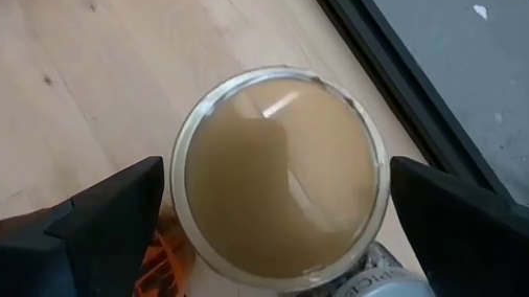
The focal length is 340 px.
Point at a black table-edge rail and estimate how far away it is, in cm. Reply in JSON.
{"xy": [380, 87], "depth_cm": 20.6}
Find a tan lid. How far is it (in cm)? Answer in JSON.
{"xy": [276, 172], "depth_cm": 8.6}
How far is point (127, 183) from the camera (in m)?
0.082
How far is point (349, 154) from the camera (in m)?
0.088
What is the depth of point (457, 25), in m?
0.874
